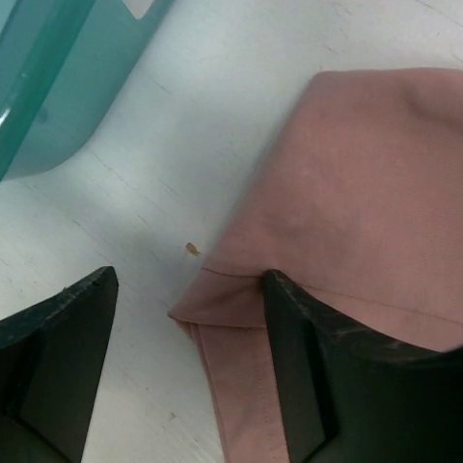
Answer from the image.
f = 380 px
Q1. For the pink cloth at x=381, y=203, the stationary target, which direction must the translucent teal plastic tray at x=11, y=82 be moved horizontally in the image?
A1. Right.

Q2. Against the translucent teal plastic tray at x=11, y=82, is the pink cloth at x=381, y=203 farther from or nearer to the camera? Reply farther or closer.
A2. Farther.

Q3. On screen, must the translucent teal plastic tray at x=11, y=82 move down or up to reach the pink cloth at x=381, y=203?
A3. Down.

